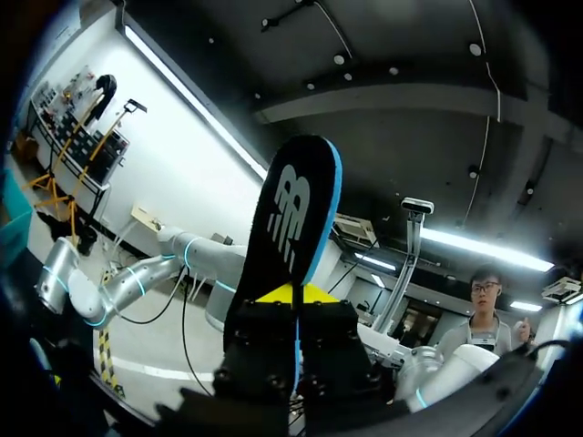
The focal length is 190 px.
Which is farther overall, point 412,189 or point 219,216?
point 219,216

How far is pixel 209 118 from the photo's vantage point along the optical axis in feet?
7.936

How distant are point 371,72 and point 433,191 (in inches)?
81.02

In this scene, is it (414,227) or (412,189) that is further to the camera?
(412,189)

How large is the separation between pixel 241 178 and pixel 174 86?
2.115 metres

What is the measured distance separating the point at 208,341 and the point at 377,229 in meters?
3.550

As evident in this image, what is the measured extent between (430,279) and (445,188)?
332.9 centimetres

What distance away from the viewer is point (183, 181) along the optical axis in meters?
2.629

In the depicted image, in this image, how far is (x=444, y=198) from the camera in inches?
94.56

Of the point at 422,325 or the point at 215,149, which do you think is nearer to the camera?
the point at 215,149

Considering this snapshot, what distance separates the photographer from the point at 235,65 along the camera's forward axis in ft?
7.328

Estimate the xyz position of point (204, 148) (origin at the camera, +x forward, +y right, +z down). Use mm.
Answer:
(2757, -1483, -1074)

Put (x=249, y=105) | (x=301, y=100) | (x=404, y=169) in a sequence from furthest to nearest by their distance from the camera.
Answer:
(x=249, y=105), (x=404, y=169), (x=301, y=100)

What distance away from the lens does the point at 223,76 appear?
2330mm

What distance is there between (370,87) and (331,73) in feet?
2.096

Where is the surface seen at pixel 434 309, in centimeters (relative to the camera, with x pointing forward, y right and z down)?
(487.4, 496.8, 336.8)

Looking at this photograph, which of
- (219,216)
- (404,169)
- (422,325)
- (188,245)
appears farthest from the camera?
(422,325)

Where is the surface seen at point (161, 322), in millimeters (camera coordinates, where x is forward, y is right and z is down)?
(1428, -1424, 1152)

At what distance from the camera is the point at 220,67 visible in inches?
87.94

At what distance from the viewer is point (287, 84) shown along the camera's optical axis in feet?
7.299

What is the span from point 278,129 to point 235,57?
1.572m

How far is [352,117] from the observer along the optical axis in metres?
2.333

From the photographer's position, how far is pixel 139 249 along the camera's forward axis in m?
2.249
